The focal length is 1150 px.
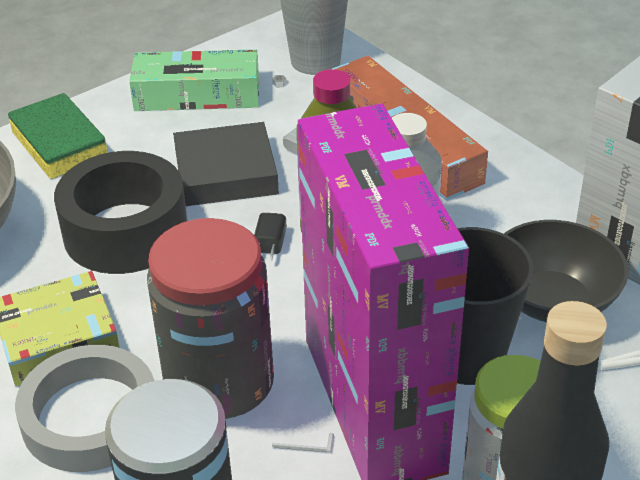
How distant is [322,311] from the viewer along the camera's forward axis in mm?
815

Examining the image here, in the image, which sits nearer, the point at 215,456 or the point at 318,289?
the point at 215,456

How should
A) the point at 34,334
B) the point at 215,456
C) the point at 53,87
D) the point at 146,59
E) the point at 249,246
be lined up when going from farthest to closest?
the point at 53,87, the point at 146,59, the point at 34,334, the point at 249,246, the point at 215,456

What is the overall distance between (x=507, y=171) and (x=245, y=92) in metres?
0.270

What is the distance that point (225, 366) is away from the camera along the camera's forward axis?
0.804 meters

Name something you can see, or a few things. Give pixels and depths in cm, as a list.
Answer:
- box [53, 322]: 88.7 cm

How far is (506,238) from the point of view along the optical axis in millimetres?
847

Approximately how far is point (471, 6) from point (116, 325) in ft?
6.327

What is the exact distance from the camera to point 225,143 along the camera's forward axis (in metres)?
1.064

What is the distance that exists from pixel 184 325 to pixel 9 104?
1.759m

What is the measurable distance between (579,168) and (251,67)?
1.213 m

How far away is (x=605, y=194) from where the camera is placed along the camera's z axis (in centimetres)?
92.1

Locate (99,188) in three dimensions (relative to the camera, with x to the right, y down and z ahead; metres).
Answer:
(-0.195, -0.045, 1.015)

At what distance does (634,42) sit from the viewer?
254.6 centimetres

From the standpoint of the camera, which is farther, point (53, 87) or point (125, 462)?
point (53, 87)

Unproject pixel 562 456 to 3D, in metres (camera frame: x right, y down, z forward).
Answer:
(0.132, 0.118, 0.628)

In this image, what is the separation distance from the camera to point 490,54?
2.520 meters

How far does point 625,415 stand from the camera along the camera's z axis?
84.3 centimetres
